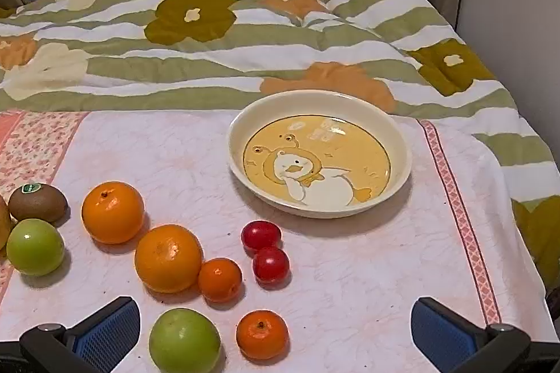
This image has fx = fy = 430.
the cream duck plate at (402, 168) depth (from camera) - 42.5 centimeters
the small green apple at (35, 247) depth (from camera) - 33.6 centimeters
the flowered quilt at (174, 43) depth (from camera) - 100.0 centimeters
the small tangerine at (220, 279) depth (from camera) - 33.6 centimeters
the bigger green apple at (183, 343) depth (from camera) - 28.2 centimeters
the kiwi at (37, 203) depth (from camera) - 38.0 centimeters
